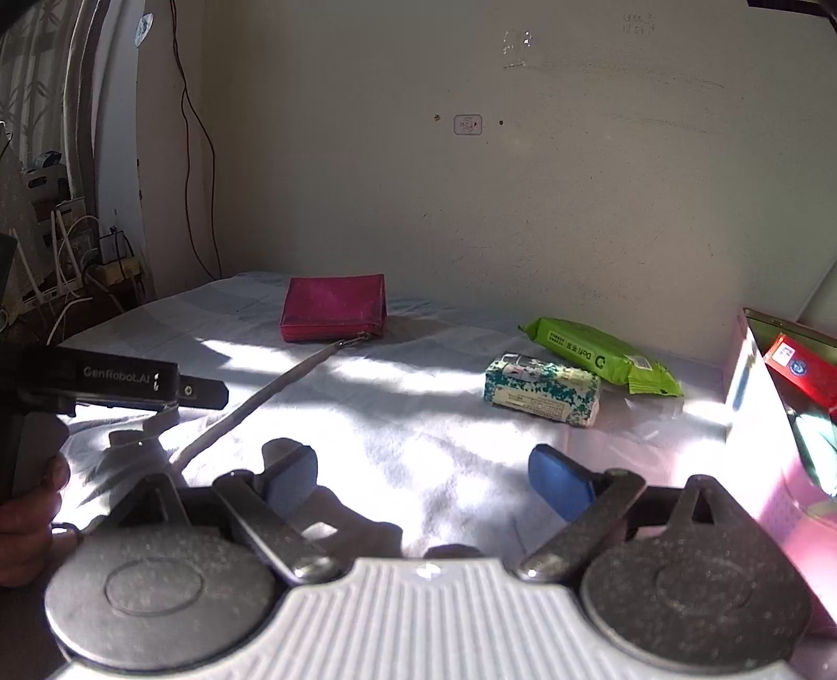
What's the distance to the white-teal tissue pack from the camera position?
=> 241 mm.
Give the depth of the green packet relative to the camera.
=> 265 mm.
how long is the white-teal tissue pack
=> 77 mm.
